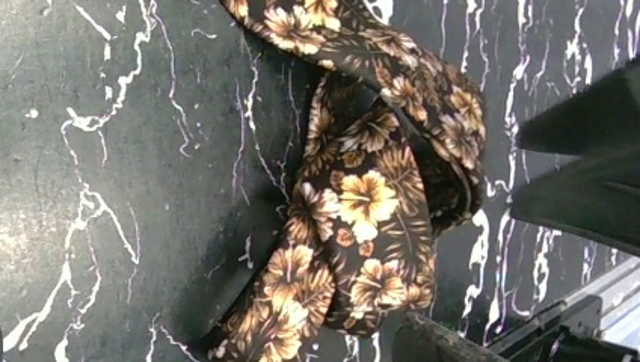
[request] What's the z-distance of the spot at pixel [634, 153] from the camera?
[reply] 26.0 cm
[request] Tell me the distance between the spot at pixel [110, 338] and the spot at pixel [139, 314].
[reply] 1.6 cm
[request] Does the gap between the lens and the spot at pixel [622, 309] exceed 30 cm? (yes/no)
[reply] Yes
